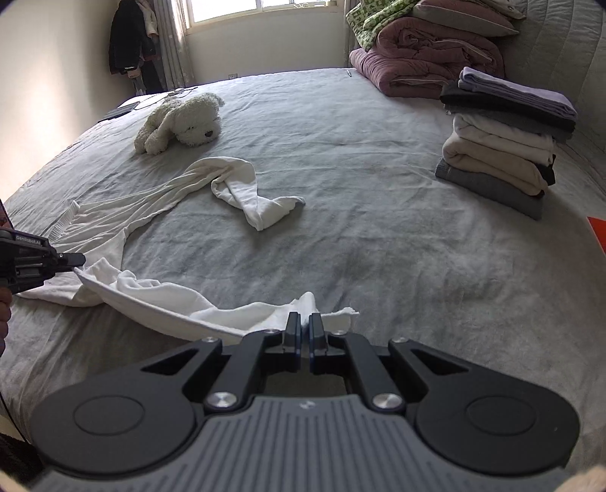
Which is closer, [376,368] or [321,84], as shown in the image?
[376,368]

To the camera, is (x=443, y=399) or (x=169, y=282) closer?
(x=443, y=399)

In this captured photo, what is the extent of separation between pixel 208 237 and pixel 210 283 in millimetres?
84

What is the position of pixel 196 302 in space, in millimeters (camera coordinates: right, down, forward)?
(-90, 43, 221)

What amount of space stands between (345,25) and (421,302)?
2.390 meters

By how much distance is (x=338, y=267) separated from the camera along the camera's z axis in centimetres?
29.9

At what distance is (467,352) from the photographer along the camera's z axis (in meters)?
0.213

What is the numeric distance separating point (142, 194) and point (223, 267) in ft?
0.870

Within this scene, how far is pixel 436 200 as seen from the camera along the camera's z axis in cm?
37.8

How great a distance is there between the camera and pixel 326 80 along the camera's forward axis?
41.34 inches

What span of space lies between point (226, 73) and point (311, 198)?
2442 millimetres

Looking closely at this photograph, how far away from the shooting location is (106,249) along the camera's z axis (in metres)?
0.346

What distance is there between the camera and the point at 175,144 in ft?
2.074

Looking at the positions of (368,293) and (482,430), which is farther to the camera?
(368,293)

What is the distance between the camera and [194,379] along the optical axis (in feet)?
0.209

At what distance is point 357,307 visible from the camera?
260mm

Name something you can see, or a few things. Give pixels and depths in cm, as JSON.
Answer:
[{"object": "grey bedsheet", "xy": [379, 246], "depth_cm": 31.7}, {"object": "white plush dog", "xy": [182, 123], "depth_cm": 57.4}]

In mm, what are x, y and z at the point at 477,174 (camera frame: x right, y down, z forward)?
(280, -125, 383)
